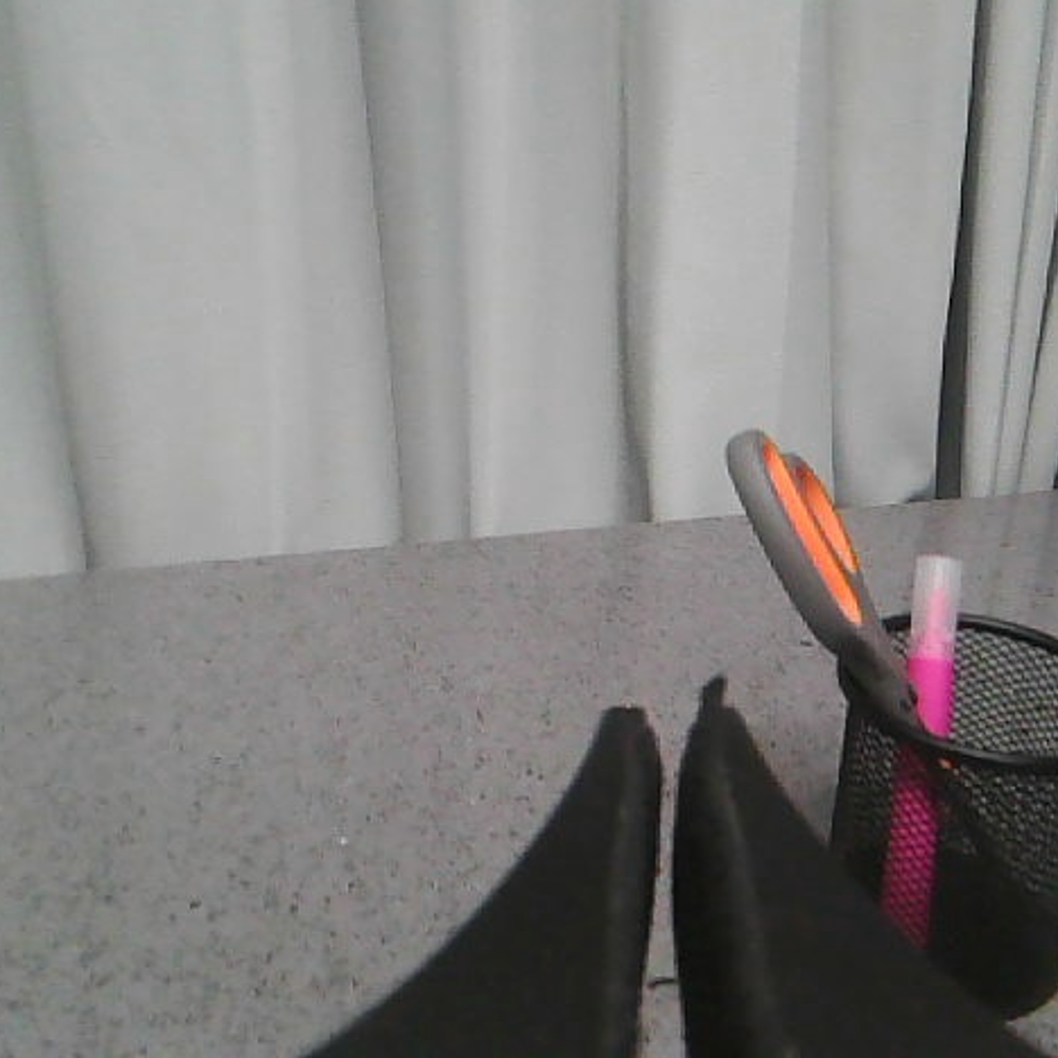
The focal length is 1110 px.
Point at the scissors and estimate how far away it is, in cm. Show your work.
Position in the image: (801, 532)
Opposite edges: (751, 431), (896, 722)
Size in the image = √((896 − 751)² + (722 − 431)²) = 325 px
Actual size ≈ 9.4 cm
Distance = focal length × actual size ÷ size in the image = 1110 × 9.4 ÷ 325 = 32.1 cm
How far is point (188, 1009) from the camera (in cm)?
32.4
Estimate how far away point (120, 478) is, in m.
0.58
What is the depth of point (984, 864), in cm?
32.4
